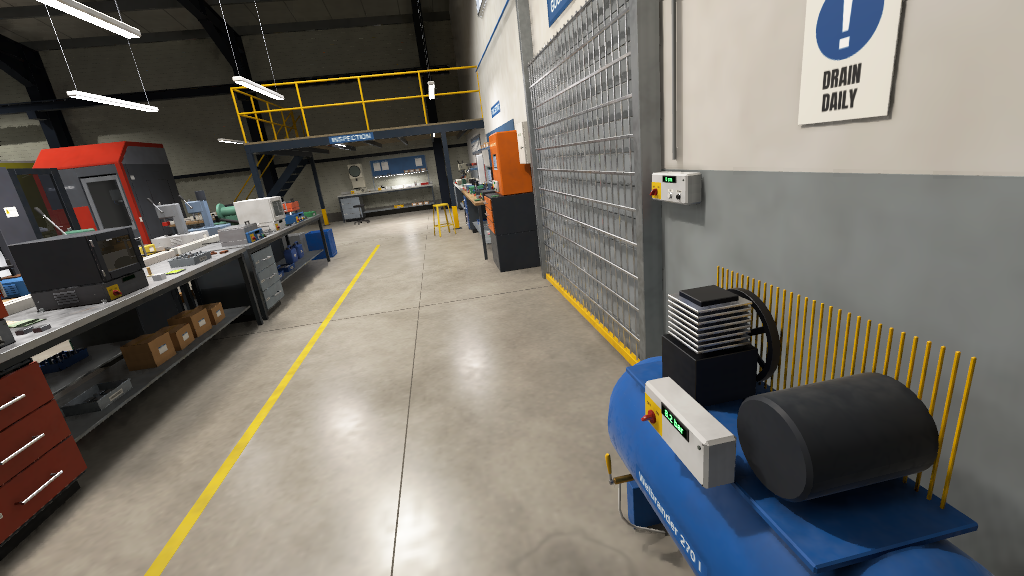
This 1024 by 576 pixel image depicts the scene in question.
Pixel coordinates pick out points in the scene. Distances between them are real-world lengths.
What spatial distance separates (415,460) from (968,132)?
237.3cm

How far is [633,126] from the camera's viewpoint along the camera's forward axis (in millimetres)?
2337

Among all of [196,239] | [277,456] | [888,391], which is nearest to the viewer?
[888,391]

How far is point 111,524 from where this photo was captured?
2087 millimetres

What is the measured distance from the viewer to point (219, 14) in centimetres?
1199.5

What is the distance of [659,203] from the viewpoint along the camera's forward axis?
2.405 meters

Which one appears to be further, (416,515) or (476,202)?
(476,202)

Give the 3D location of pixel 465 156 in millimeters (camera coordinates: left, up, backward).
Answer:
(1586, 4486, -14902)

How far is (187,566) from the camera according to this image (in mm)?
1802

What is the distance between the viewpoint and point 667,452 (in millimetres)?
1304

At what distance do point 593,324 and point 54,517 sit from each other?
343.2 centimetres

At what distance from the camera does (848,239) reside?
132.6cm

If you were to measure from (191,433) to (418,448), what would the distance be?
1597mm

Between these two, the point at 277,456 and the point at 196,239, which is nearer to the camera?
the point at 277,456

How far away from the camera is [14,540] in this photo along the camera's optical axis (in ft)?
6.595

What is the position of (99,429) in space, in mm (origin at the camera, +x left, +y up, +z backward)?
(2814, -965, -2980)

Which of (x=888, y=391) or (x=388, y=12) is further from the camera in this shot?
(x=388, y=12)

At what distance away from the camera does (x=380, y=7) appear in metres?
12.774

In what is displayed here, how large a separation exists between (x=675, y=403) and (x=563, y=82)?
10.833 feet

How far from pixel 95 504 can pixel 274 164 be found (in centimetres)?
1377.6

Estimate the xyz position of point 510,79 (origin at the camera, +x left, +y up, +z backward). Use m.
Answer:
(0.020, 2.841, -5.952)

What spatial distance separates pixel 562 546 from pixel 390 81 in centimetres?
1492.8

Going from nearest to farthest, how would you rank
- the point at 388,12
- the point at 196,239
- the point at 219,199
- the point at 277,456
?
the point at 277,456, the point at 196,239, the point at 388,12, the point at 219,199
